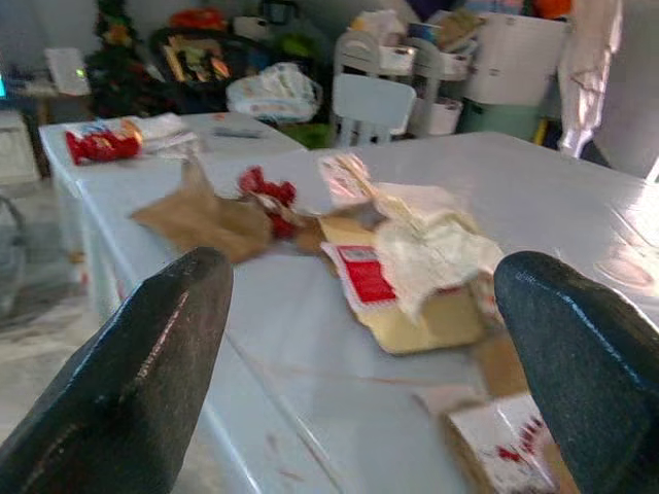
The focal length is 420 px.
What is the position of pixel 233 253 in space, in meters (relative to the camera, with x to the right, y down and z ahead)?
(-0.075, 0.010, 0.324)

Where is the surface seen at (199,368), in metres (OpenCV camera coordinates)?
(-0.024, 0.024, 0.078)

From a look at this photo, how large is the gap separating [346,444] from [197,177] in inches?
9.76

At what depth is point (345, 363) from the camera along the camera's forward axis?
0.250m

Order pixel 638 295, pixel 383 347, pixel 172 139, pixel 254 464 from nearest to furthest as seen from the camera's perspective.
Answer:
pixel 254 464 → pixel 383 347 → pixel 638 295 → pixel 172 139

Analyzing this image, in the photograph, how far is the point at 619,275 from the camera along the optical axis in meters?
0.399

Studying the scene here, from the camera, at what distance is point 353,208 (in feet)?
1.245

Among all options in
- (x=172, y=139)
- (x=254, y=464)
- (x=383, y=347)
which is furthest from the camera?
(x=172, y=139)

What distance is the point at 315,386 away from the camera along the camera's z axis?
0.770 feet

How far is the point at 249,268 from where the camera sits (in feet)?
1.054

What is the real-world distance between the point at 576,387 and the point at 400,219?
10.10 inches

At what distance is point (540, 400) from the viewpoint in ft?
0.279

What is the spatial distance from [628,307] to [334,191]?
30.7cm

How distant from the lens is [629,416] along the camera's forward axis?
0.197ft

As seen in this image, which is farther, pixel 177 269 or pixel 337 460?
pixel 337 460

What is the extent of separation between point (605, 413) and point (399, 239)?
0.841ft

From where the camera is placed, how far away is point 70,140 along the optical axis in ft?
3.558

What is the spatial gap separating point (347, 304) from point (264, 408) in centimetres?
10.1

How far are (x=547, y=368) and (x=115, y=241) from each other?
0.338 m

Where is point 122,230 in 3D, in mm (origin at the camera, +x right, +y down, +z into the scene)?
(-175, -9, 351)

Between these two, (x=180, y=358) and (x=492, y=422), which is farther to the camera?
(x=492, y=422)

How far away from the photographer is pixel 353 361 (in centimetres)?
25.3

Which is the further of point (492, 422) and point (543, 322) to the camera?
point (492, 422)
